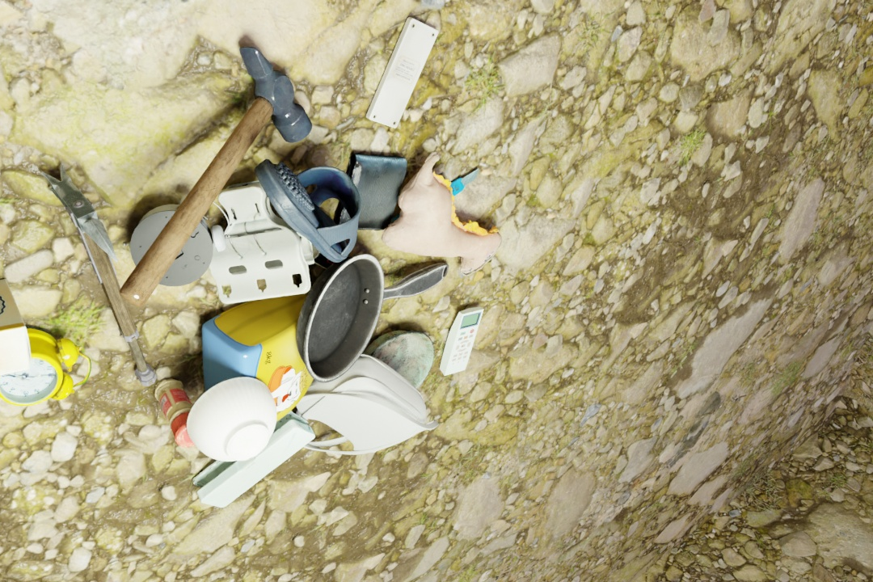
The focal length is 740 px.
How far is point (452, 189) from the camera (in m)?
1.111
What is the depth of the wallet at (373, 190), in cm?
103.4
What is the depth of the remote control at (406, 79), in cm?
96.7
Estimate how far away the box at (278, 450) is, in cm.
115.1
